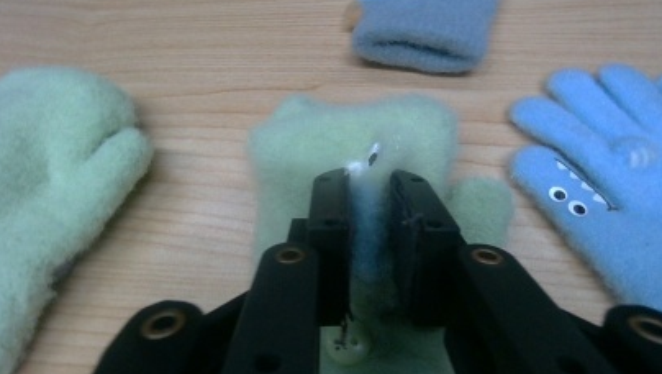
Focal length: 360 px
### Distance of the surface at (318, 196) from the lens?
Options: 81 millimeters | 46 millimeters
81 millimeters

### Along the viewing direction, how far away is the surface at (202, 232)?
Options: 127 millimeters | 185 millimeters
127 millimeters

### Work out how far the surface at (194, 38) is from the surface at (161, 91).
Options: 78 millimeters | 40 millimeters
40 millimeters

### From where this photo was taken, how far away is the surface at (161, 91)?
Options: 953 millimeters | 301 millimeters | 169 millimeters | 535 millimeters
169 millimeters

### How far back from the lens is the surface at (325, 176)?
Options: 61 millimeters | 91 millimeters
91 millimeters

